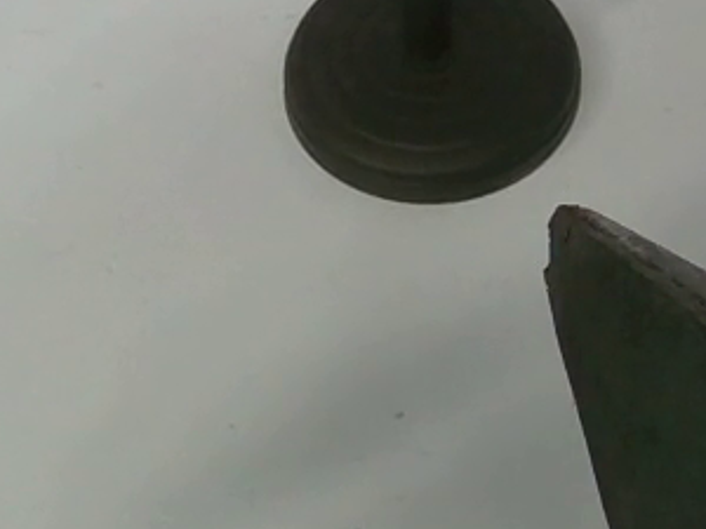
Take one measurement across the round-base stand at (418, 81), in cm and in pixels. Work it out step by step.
Physical size: about 10.8 cm
Edges: (285, 91), (580, 70)
Size in pixels = sqrt((580 - 285)^2 + (91 - 70)^2) = 296 px
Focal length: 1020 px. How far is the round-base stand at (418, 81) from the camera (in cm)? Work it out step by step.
Distance = focal length * physical size / size in pixels = 1020 * 10.8 / 296 = 37.2 cm
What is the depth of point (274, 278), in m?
0.349
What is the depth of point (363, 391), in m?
0.321
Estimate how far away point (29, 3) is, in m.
0.449
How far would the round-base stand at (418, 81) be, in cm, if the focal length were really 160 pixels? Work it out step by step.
Distance = focal length * physical size / size in pixels = 160 * 10.8 / 296 = 5.8 cm
